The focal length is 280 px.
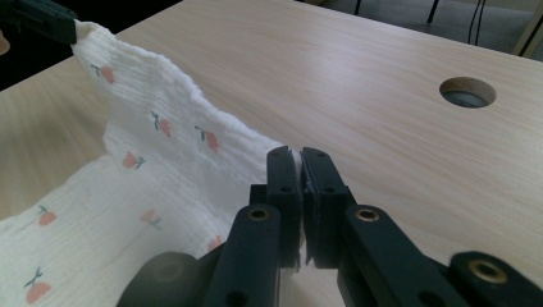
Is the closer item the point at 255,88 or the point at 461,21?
the point at 255,88

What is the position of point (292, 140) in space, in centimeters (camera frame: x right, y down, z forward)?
(2.1, -1.3, 27.7)

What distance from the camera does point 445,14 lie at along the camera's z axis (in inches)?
59.05

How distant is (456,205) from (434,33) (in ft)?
5.043

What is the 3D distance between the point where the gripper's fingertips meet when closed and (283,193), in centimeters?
3.7

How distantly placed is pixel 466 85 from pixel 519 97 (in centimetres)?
4.7

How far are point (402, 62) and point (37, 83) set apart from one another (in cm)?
54.9

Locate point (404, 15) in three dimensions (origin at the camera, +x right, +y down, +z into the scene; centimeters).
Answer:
(75.7, -78.2, 157.3)

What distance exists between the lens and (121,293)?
0.666ft

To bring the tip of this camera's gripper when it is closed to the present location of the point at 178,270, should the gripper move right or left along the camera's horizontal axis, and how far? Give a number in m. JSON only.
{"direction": "left", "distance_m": 0.027}

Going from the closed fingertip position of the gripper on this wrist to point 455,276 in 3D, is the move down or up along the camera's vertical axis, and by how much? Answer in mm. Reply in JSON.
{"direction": "down", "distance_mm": 18}

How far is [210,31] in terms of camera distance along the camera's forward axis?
46.5 centimetres

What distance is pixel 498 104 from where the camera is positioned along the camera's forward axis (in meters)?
0.261

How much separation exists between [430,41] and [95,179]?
1.371 feet

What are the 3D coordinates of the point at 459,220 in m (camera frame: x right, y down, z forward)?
(0.136, 0.049, 0.200)

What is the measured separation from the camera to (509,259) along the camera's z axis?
0.179 meters

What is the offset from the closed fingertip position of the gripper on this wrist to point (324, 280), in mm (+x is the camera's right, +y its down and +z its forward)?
(28, 80, 76)

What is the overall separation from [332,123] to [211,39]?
10.77 inches

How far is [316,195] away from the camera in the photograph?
0.256ft

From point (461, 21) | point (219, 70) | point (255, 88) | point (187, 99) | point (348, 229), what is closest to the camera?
point (348, 229)

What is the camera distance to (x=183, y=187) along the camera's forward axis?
0.245 m

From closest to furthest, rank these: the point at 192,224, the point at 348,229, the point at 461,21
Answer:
the point at 348,229 → the point at 192,224 → the point at 461,21

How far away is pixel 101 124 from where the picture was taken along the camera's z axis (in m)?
0.347

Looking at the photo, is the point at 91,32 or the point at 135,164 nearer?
the point at 91,32

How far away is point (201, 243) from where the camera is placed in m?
0.217

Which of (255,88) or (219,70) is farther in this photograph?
(219,70)

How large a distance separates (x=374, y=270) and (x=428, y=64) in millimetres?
330
